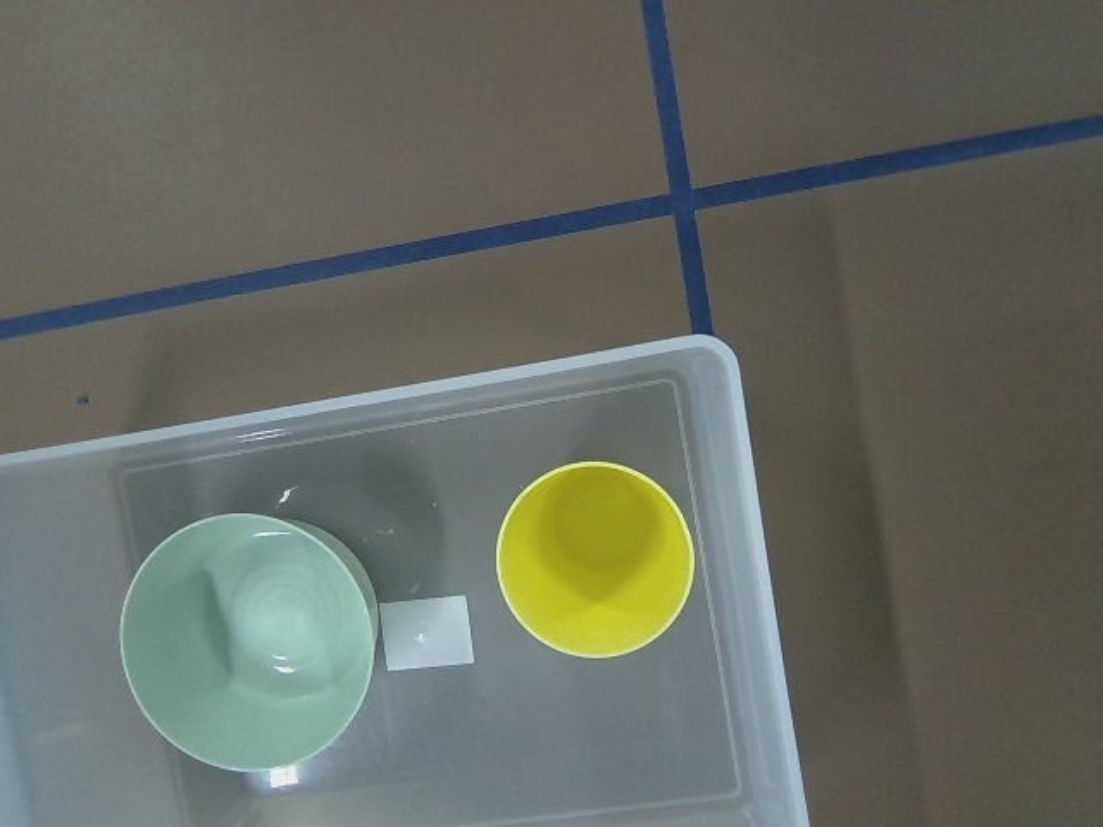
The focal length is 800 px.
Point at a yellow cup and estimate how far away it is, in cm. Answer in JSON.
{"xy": [595, 543], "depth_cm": 38.9}
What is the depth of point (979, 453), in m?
0.38
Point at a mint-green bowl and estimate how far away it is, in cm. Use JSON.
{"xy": [250, 612], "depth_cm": 40.7}
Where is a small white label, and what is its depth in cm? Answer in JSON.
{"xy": [426, 633], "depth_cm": 40.2}
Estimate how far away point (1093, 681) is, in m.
0.38
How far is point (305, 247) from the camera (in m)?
0.40
